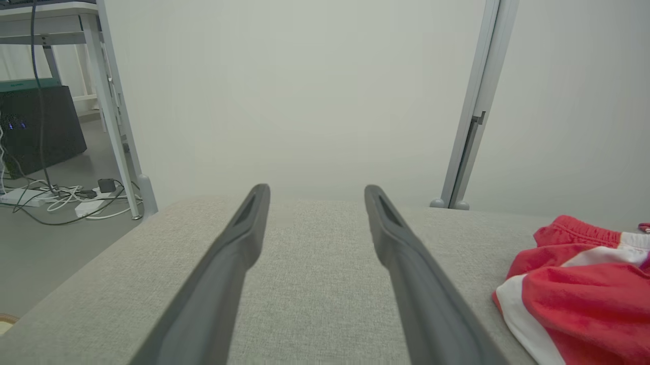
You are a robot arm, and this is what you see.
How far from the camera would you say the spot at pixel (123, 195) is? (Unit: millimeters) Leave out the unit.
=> 1141
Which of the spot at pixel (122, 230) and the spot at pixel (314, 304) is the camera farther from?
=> spot at pixel (122, 230)
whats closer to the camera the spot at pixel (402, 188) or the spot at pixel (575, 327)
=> spot at pixel (575, 327)
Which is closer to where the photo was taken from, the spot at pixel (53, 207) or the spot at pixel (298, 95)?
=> spot at pixel (298, 95)
